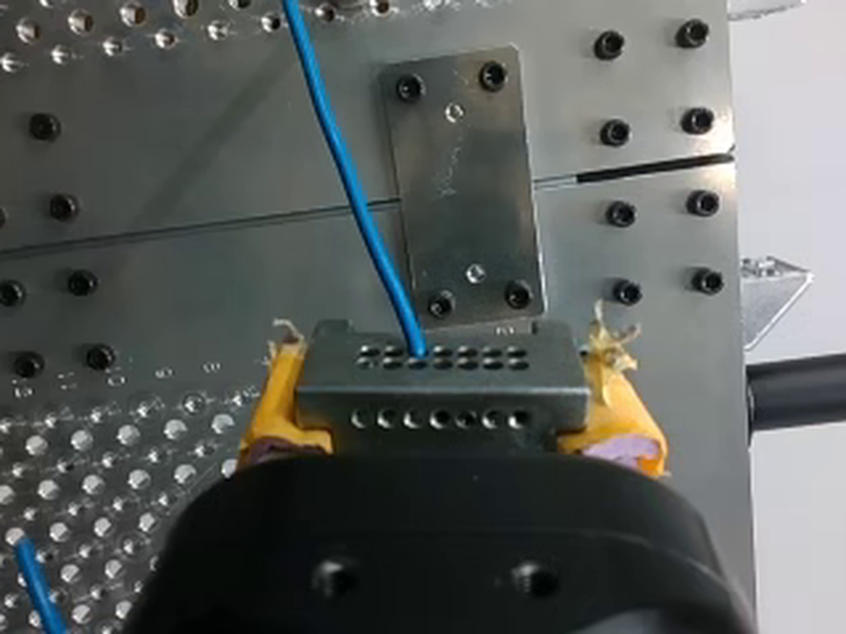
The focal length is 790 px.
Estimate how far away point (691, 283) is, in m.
0.311
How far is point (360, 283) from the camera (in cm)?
31.5
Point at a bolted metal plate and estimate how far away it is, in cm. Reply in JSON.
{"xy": [456, 96], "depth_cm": 29.2}
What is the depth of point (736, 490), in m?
0.331
